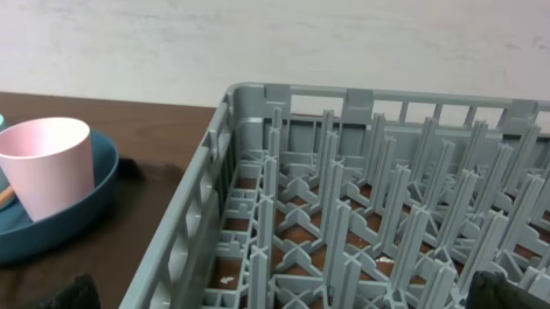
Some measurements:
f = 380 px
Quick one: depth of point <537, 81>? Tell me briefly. Looks like 55.7 centimeters.
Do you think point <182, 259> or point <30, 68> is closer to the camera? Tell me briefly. Point <182, 259>, it seems.
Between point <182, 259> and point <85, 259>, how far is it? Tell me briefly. Approximately 13.7 centimeters.
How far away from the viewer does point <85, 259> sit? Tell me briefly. 32.1 centimeters from the camera.
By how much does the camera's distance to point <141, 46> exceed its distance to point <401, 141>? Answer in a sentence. It's 15.6 centimeters deeper.
